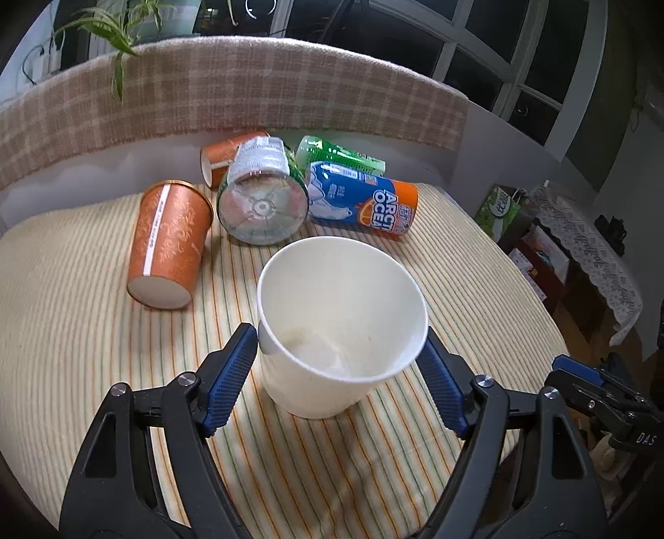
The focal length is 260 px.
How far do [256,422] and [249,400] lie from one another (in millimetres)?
16

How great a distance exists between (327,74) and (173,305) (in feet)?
1.072

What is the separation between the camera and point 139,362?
0.430ft

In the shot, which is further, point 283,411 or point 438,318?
point 438,318

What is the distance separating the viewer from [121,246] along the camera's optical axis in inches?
7.51

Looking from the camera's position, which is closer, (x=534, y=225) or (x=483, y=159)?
(x=483, y=159)

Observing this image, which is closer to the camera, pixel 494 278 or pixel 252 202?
pixel 252 202

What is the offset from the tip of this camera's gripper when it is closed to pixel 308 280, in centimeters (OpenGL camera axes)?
(-1.2, 2.5, -0.1)

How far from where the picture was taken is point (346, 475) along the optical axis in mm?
118

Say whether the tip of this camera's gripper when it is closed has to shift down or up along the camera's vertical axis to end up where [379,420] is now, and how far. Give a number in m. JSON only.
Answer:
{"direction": "down", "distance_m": 0.075}

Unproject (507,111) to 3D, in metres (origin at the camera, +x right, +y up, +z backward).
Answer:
(1.280, 1.098, -1.290)

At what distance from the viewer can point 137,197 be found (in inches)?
9.58

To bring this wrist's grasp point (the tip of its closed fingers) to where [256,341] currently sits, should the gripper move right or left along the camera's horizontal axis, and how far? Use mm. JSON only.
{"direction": "left", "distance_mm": 34}

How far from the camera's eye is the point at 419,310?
0.349 feet

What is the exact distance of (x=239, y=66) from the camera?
0.226 metres

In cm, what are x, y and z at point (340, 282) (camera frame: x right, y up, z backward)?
(0.4, -1.1, -13.8)

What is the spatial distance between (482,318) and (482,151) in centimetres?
47.3

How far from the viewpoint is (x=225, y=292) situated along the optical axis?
193mm

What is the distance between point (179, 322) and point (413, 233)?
0.281m

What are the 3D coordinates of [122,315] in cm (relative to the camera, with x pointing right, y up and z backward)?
(-16.7, -4.3, -14.8)

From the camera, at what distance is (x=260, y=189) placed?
194 mm

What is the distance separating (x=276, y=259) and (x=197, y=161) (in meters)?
0.290

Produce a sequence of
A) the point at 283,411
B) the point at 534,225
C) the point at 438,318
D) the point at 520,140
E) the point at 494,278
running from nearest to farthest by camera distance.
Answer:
the point at 283,411 → the point at 438,318 → the point at 494,278 → the point at 520,140 → the point at 534,225

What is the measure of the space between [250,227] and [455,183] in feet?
1.771

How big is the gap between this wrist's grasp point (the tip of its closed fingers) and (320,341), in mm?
35

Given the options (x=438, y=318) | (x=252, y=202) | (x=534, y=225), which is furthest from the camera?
(x=534, y=225)

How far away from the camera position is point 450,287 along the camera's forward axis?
26.0 centimetres
